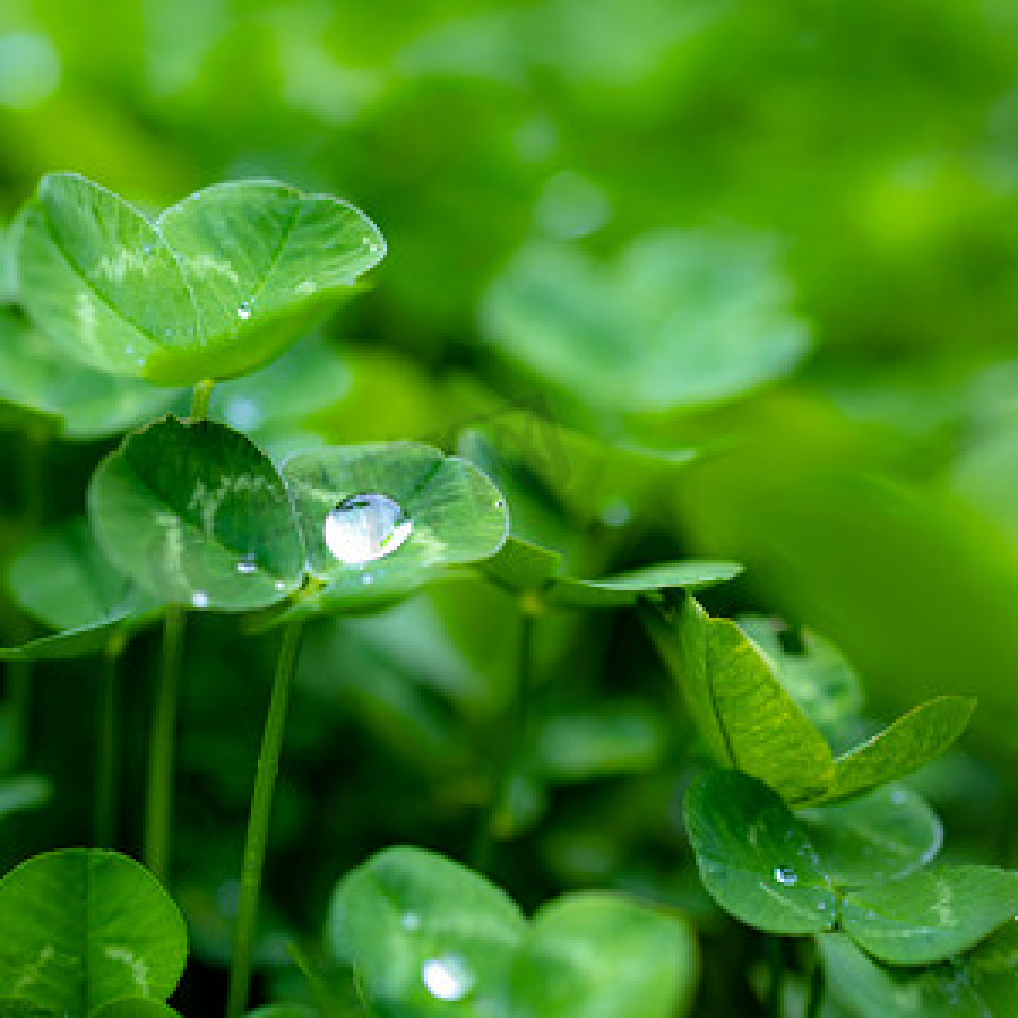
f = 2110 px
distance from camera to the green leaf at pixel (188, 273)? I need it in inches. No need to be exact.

Looking through the camera, the green leaf at pixel (188, 273) is about 5 in away.

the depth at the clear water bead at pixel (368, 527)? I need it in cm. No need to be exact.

The camera sees the clear water bead at pixel (368, 527) at a depth of 12 cm.

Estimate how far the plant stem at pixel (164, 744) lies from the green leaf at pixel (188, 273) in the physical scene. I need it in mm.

The direct distance between the green leaf at pixel (188, 273) and the plant stem at pixel (164, 744) works out to 30 mm.

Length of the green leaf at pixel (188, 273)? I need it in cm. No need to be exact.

The overall length of the green leaf at pixel (188, 273) works out to 2 cm.

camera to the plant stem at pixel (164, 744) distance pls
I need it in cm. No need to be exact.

The range from the camera to the plant stem at pixel (164, 744) is 13 cm.

